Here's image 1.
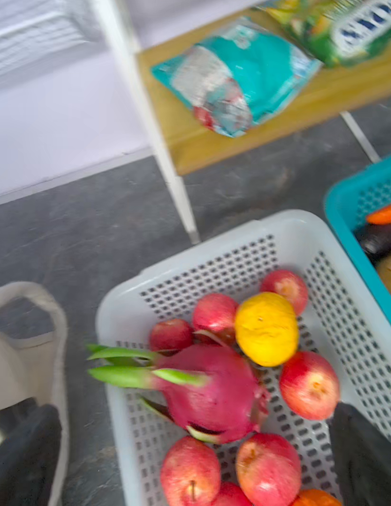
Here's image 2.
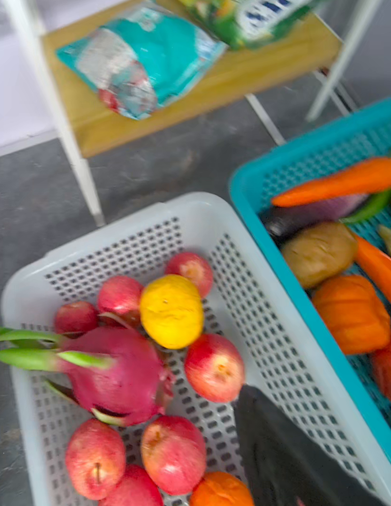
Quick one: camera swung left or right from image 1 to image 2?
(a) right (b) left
(a) right
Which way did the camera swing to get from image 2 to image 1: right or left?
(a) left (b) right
(a) left
